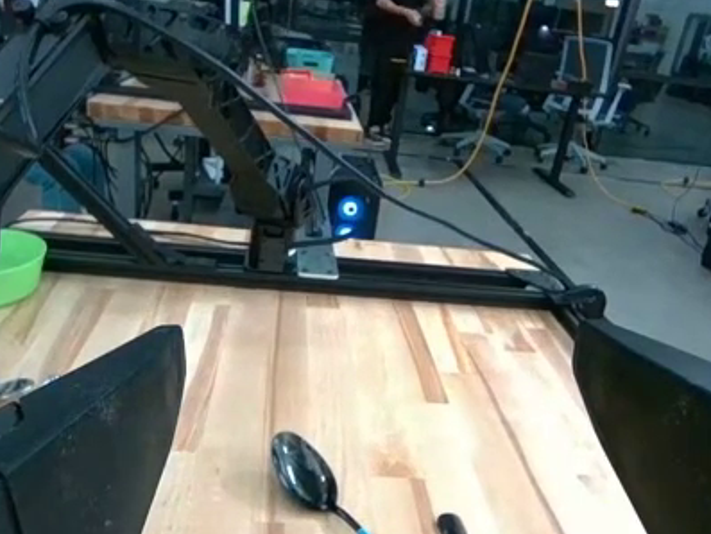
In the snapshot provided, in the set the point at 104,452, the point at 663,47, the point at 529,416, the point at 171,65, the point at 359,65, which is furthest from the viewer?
the point at 663,47

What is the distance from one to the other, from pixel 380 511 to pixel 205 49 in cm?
35.6

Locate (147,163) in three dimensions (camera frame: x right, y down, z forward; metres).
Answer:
(-0.671, -0.332, 1.857)

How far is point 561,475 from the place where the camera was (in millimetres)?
485

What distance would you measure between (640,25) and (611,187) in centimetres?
132.1

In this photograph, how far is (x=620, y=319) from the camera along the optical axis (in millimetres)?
2677

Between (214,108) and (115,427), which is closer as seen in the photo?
(115,427)

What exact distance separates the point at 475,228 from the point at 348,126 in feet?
6.311

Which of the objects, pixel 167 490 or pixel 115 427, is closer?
pixel 115 427

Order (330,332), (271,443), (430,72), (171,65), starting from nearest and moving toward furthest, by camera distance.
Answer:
1. (171,65)
2. (271,443)
3. (330,332)
4. (430,72)

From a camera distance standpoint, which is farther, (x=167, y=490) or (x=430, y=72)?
(x=430, y=72)

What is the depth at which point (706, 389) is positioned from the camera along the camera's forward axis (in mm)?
82

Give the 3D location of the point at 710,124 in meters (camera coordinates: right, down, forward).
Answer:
(3.002, -1.207, 4.974)

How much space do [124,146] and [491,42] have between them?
3.256 metres

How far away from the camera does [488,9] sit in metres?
4.425

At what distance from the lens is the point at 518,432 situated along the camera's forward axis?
528mm

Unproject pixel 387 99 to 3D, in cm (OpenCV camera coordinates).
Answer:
(23.5, -124.4, 432.6)

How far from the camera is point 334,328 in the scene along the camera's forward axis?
648mm

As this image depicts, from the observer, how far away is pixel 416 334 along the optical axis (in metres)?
0.661

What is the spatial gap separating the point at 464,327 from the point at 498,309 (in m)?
0.075

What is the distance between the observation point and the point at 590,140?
5.071m

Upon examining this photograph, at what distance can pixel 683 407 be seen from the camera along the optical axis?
8.7 centimetres
